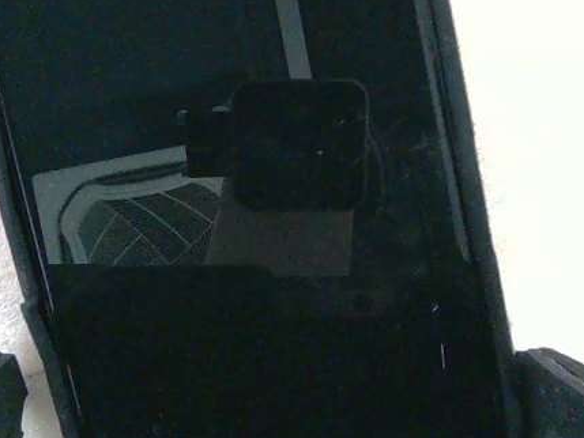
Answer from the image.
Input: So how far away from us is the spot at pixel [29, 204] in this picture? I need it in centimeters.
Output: 8.7 centimeters
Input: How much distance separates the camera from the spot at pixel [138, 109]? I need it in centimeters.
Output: 8.5 centimeters
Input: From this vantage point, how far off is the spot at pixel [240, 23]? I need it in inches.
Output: 3.3 inches
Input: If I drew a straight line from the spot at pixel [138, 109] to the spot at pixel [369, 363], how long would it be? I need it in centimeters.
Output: 5.9 centimeters
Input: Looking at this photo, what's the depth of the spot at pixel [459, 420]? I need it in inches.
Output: 3.8 inches
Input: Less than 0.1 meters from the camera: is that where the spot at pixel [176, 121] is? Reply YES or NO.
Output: YES
